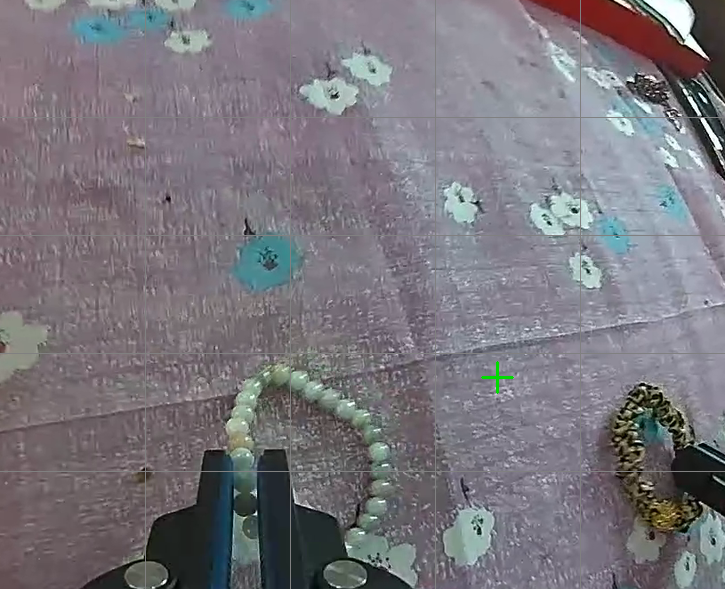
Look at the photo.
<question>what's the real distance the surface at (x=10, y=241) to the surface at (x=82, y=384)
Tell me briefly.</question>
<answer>roughly 5.6cm</answer>
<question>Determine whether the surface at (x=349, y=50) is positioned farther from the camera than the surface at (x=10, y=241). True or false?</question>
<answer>true</answer>
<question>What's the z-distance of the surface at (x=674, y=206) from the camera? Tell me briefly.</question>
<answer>Estimated at 31.1cm.</answer>
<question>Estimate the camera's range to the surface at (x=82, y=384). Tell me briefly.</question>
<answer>Approximately 13.7cm.</answer>
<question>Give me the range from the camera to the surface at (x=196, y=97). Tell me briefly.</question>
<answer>Approximately 20.4cm.</answer>
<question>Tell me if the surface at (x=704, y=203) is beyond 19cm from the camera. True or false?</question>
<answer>true</answer>
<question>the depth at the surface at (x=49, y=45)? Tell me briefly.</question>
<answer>Close to 19.3cm.</answer>
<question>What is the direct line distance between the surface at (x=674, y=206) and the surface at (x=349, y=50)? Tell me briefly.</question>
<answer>roughly 22.4cm</answer>
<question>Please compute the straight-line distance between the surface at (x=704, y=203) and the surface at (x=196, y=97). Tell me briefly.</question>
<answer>They're about 34.2cm apart.</answer>
